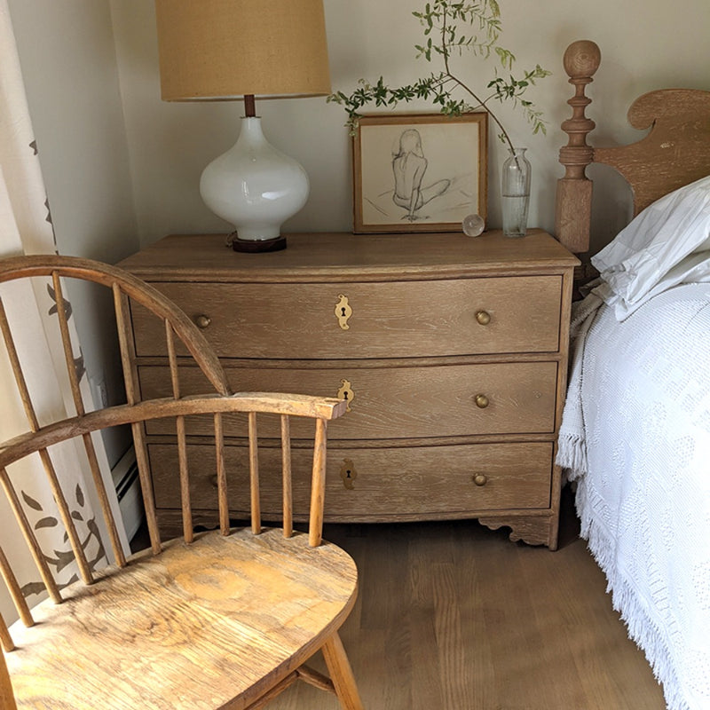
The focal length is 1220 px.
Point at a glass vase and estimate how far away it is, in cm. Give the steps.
Pixel: (516, 193)
Edge pixels: (514, 236), (517, 148)
Size in the image = √((517 − 514)² + (236 − 148)²) = 88 px
True size ≈ 20.6 cm
Distance = focal length × true size ÷ size in the image = 1220 × 20.6 ÷ 88 = 285.6 cm
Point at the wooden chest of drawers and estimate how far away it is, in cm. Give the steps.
Pixel: (393, 366)
Edge pixels: (134, 337), (560, 394)
Size in the image = √((560 − 134)² + (394 − 337)²) = 430 px
True size ≈ 94.4 cm
Distance = focal length × true size ÷ size in the image = 1220 × 94.4 ÷ 430 = 267.8 cm
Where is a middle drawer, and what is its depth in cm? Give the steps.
Pixel: (387, 400)
Edge pixels: (142, 393), (554, 400)
Size in the image = √((554 − 142)² + (400 − 393)²) = 412 px
True size ≈ 91.1 cm
Distance = focal length × true size ÷ size in the image = 1220 × 91.1 ÷ 412 = 269.8 cm
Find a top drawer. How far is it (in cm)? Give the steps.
Pixel: (364, 318)
Edge pixels: (133, 321), (559, 314)
Size in the image = √((559 − 133)² + (321 − 314)²) = 426 px
True size ≈ 92.2 cm
Distance = focal length × true size ÷ size in the image = 1220 × 92.2 ÷ 426 = 264.0 cm
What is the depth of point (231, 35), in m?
2.488
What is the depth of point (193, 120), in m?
2.985
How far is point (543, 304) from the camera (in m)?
2.626
